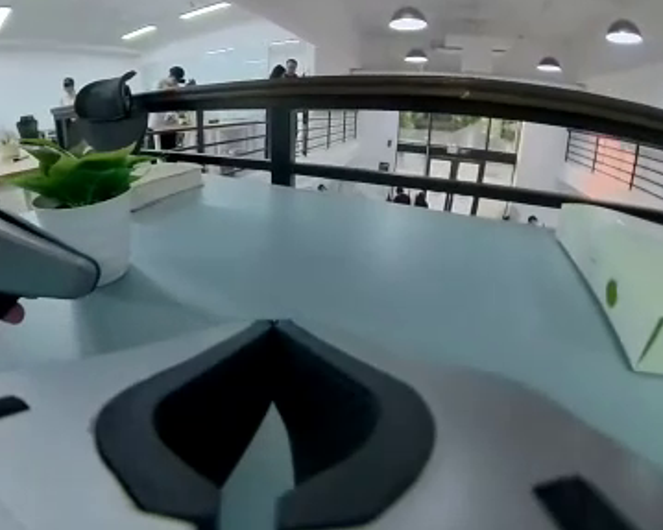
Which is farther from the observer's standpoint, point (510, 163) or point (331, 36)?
point (510, 163)

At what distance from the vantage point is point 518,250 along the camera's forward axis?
41.5 cm

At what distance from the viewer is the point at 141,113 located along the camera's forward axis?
1.989 ft

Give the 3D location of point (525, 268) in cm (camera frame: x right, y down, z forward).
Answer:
(26.7, 1.7, 36.8)

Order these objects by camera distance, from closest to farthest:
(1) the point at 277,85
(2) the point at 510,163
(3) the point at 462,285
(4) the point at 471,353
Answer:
(4) the point at 471,353, (3) the point at 462,285, (1) the point at 277,85, (2) the point at 510,163

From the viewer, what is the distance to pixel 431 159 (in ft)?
23.541

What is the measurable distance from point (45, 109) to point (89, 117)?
670.2 centimetres

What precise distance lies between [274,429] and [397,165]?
8004mm

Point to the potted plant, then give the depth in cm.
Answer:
(85, 218), 20.9 cm

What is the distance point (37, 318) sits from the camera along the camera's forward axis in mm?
182

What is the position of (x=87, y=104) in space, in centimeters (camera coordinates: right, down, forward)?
(-84.3, -51.8, 61.9)

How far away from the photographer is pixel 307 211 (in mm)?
503

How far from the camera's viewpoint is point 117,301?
0.762ft

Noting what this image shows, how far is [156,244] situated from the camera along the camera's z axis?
332mm

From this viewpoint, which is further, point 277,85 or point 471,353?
point 277,85

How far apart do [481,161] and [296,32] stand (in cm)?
574.7

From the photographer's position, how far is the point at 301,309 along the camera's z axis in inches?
10.74

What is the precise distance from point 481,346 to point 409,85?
0.519 m
